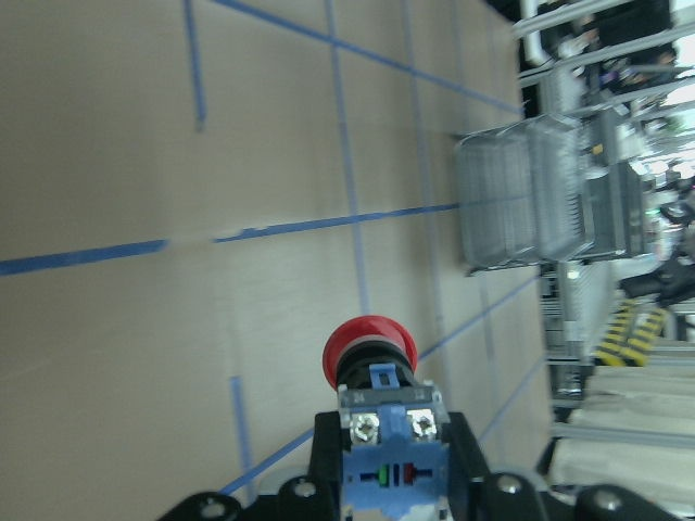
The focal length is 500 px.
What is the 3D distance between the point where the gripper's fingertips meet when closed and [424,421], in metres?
0.033

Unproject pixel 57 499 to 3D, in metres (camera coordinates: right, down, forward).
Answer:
(-0.206, 0.167, 0.351)

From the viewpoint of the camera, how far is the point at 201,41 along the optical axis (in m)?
0.491

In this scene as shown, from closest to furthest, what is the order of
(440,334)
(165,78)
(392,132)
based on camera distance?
1. (165,78)
2. (392,132)
3. (440,334)

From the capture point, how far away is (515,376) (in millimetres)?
1250

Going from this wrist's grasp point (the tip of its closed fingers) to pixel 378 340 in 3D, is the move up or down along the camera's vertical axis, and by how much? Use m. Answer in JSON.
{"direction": "up", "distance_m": 0.028}

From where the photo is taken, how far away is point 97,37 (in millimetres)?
402

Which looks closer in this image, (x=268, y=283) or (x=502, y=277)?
(x=268, y=283)

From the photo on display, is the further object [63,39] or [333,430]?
[63,39]

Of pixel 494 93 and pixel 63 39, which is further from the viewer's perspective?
pixel 494 93

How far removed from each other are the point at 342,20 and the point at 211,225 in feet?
1.298

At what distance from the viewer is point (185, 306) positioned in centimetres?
45.4

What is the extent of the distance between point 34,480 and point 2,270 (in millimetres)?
144

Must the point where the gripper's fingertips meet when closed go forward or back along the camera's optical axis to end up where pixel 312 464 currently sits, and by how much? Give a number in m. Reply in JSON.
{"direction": "back", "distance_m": 0.040}

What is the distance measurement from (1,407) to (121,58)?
0.928 feet

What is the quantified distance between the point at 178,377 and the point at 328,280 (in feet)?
0.797

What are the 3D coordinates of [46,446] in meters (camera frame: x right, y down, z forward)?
(-0.211, 0.128, 0.349)

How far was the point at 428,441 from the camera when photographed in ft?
0.415

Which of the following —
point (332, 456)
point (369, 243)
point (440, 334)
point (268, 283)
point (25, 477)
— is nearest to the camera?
point (332, 456)

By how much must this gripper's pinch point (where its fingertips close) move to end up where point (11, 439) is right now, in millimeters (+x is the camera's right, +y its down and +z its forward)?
(-237, 59, 171)

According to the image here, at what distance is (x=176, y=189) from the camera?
45.5 centimetres

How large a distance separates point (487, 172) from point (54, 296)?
2.691 ft

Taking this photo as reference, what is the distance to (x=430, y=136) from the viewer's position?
92.4 centimetres

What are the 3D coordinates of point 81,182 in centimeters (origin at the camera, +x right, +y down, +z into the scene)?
(-20.5, -6.1, 38.4)

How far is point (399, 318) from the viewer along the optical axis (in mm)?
781

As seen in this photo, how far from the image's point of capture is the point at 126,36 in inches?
16.68

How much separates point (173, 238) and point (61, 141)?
4.58 inches
